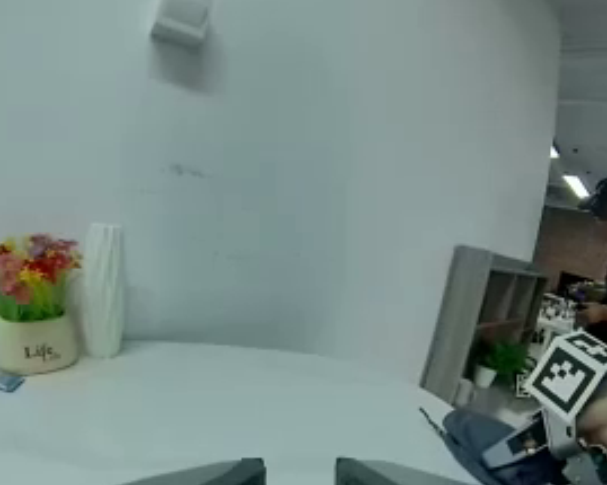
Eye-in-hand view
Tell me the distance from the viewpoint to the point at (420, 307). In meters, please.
1.109 meters

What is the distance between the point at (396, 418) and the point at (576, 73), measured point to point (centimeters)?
293.5 centimeters

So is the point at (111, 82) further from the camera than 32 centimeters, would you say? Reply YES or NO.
YES

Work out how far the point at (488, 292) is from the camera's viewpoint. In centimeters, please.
117.7 centimeters

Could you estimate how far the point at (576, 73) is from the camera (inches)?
81.4 inches

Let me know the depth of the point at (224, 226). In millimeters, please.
661 millimeters

